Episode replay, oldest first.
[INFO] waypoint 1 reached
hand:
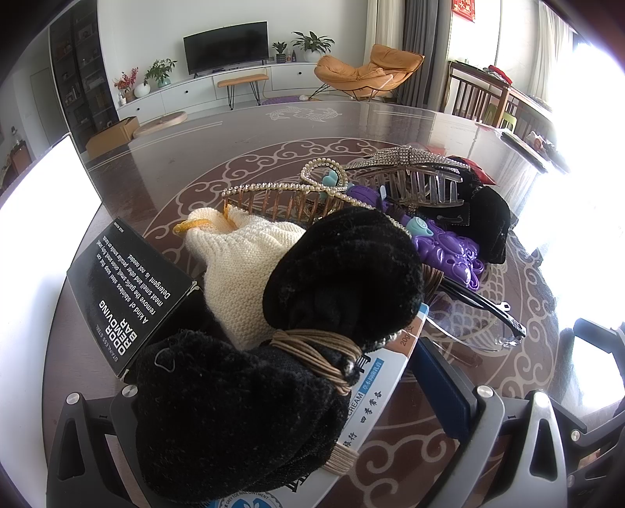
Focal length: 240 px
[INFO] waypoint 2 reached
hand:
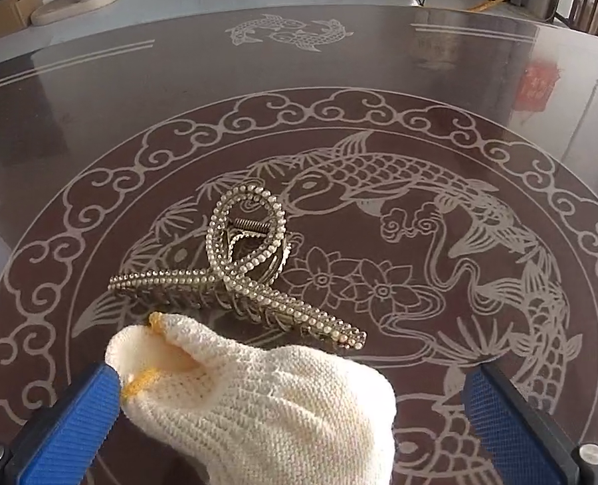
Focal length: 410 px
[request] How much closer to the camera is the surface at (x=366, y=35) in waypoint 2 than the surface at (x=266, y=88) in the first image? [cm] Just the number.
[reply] 180.7
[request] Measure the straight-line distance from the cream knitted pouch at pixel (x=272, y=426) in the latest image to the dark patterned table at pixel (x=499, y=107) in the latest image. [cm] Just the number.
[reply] 26.4
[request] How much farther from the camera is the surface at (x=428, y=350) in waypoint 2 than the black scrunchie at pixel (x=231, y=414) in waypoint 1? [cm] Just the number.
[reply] 10.2
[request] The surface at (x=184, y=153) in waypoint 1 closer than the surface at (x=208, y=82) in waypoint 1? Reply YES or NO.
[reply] YES
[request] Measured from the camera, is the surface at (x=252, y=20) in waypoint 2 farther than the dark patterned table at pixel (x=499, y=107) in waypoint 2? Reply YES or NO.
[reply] YES
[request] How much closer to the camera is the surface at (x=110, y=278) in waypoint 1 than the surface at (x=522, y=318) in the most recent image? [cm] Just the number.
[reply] 5.0
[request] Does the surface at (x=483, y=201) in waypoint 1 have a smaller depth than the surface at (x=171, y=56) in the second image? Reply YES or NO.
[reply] YES
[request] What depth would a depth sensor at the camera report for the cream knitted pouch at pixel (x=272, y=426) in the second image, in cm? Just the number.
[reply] 10.3
